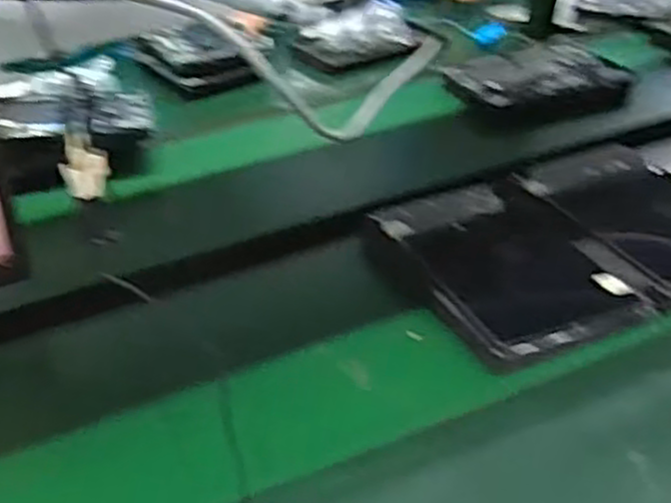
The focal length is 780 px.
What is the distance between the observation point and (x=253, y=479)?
62.3 centimetres

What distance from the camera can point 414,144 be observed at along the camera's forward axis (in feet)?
4.045

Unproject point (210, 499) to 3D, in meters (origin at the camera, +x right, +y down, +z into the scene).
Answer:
(-0.101, 0.198, 0.612)

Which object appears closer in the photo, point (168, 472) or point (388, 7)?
point (168, 472)

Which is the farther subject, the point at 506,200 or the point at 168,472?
the point at 506,200

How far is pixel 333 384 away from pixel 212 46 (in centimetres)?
74.2

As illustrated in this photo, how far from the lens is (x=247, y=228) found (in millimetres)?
1216

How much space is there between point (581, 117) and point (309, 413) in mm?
790

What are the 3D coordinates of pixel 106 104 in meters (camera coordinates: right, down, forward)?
(-0.323, -0.208, 1.072)

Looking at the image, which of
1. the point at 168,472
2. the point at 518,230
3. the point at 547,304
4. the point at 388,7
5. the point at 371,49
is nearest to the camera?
the point at 168,472

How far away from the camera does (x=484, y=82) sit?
124.5cm

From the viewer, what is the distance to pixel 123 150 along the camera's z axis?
1.097m

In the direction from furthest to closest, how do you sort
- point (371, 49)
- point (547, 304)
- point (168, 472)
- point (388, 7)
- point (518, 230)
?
1. point (388, 7)
2. point (371, 49)
3. point (518, 230)
4. point (547, 304)
5. point (168, 472)

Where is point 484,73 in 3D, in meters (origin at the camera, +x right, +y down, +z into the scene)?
(0.221, -0.271, 1.250)

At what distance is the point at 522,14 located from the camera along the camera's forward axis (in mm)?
1416

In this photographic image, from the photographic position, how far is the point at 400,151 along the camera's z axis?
4.051ft

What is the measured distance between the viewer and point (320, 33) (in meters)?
1.390

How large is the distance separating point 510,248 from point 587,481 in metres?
0.287

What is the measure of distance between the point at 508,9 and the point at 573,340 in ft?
2.724

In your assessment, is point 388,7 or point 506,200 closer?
point 506,200

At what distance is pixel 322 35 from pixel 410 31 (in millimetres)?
151

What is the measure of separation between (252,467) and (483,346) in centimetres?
26.0

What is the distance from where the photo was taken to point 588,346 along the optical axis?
78.4cm
